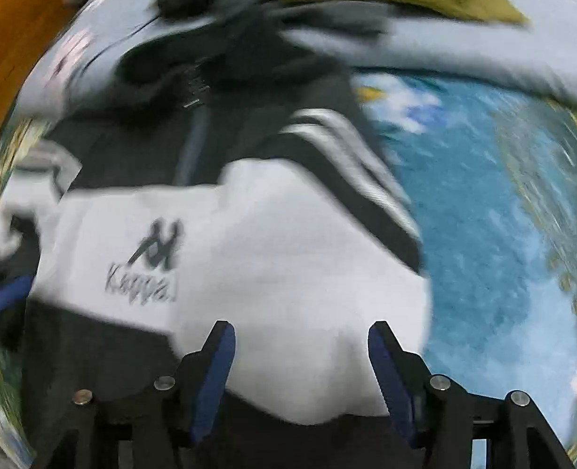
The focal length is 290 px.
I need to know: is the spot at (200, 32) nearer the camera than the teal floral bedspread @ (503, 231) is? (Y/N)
N
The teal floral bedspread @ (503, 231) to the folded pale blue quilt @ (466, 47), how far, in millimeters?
Looks like 193 millimeters.
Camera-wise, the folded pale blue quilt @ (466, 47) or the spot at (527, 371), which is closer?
It looks like the spot at (527, 371) is nearer.
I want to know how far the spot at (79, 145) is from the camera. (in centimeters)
29.3 centimeters from the camera.
